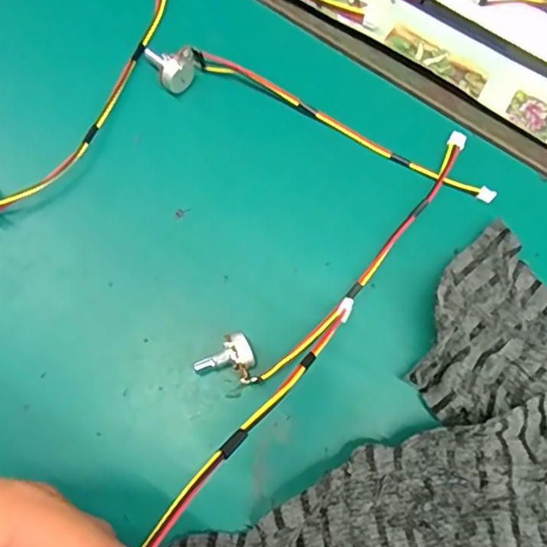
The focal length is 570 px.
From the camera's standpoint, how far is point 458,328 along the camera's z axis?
237 mm

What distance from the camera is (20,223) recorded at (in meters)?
0.265

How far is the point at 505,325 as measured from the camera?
0.823 ft

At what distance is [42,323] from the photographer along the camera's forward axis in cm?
25.1

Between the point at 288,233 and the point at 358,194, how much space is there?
3.8 centimetres

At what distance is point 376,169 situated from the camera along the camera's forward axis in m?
0.271

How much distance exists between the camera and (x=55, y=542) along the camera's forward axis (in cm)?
13.7

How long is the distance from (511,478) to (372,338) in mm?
78

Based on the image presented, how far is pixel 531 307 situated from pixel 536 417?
4.9 centimetres

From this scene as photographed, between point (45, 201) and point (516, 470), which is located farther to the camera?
point (45, 201)

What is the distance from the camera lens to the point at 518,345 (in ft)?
0.824

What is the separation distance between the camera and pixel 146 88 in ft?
0.925

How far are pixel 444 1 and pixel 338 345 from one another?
0.594 ft

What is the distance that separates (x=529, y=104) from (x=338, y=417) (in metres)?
0.176

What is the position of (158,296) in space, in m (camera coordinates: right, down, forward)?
(-0.052, 0.010, 0.257)

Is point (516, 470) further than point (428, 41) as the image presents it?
No

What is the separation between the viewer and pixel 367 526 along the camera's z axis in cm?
23.2

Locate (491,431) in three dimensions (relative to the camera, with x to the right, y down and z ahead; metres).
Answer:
(0.086, 0.063, 0.229)

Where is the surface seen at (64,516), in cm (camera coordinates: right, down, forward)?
(-5.1, 5.9, 14.1)

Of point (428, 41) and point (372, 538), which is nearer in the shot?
point (372, 538)

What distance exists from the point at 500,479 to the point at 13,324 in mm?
213
